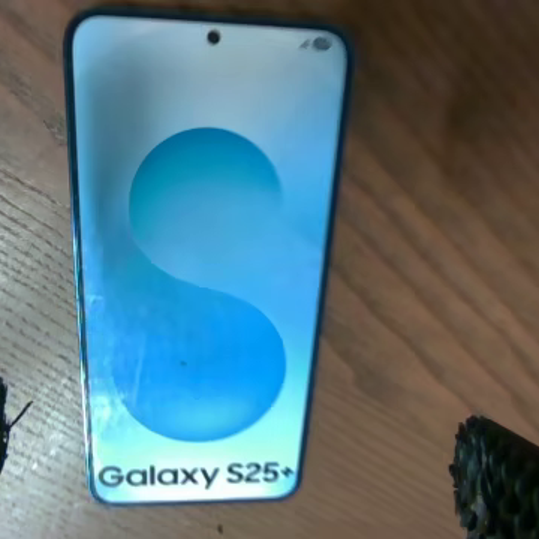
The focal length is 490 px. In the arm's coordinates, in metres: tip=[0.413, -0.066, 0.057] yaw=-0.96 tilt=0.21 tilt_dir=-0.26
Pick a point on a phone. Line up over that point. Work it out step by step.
Phone: pixel (208, 99)
Where the gripper would land: (193, 319)
Gap right in the picture: about 0.005 m
Gap up in the picture: about 0.064 m
Picture right, in the arm's axes = (cos(yaw), sin(yaw)) = (cos(-0.96), sin(-0.96)) = (0.574, -0.819)
Picture up, in the arm's axes = (-sin(yaw), cos(yaw)) = (0.819, 0.574)
Move = gap right * picture right + gap up * picture up = 0.005 * (0.574, -0.819) + 0.064 * (0.819, 0.574) = (0.055, 0.033) m
New position = tip + move = (0.413, -0.066) + (0.055, 0.033) = (0.468, -0.033) m
Length of the move = sqrt(0.055^2 + 0.033^2) = 0.064 m
Lined up to begin with (within 0.02 m)? 0.064 >= 0.02, so no
